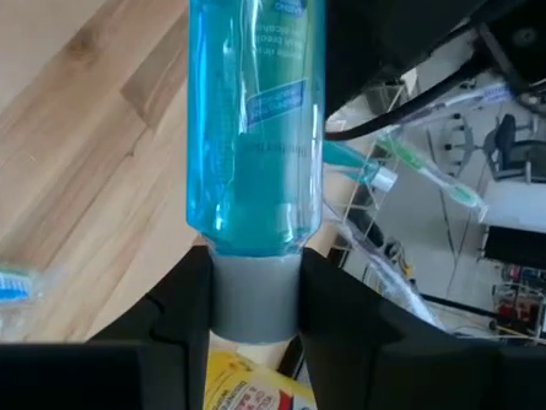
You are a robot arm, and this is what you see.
The depth at the white cap seen at 257,280 is 3.5 inches.
